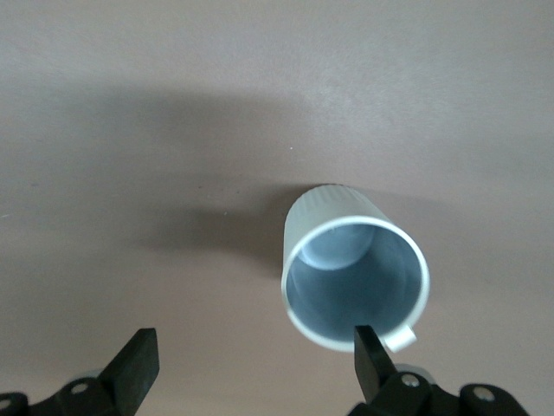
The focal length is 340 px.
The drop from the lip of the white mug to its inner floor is 0.092 m.
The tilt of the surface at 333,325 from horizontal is 87 deg.
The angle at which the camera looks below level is 73 deg.
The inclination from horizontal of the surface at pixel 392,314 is 86 deg.
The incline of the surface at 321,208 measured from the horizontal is 88 deg.
